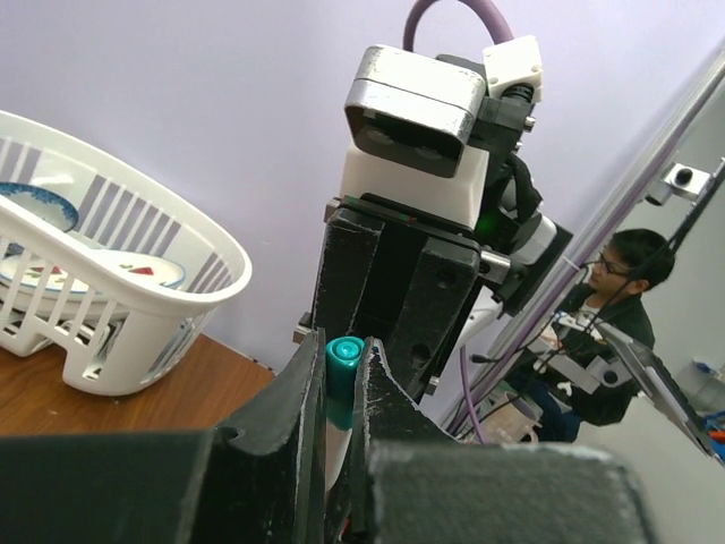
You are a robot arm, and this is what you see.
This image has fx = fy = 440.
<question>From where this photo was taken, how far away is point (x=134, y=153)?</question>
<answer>about 0.694 m</answer>
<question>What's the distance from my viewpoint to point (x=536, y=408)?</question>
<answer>about 1.341 m</answer>
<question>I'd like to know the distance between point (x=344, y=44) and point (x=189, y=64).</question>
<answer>about 0.235 m</answer>
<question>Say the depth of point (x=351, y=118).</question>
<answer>about 0.150 m</answer>
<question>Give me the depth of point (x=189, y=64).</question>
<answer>about 0.659 m</answer>
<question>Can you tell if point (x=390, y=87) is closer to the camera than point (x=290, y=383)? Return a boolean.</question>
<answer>false</answer>
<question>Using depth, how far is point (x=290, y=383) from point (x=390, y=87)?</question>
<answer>about 0.096 m</answer>
